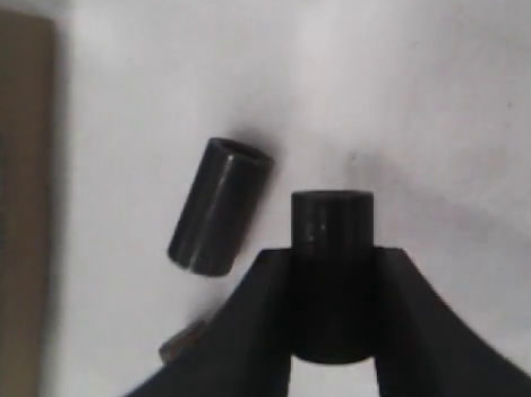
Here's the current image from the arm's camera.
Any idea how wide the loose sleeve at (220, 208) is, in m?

About 0.017 metres, judging by the image.

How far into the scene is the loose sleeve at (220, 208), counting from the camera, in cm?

Looks like 13.3 centimetres.

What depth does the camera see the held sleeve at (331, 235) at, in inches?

Its depth is about 4.2 inches.

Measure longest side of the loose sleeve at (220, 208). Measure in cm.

around 3.4 centimetres

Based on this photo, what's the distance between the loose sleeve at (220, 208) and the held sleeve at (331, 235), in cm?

Looks like 3.6 centimetres.

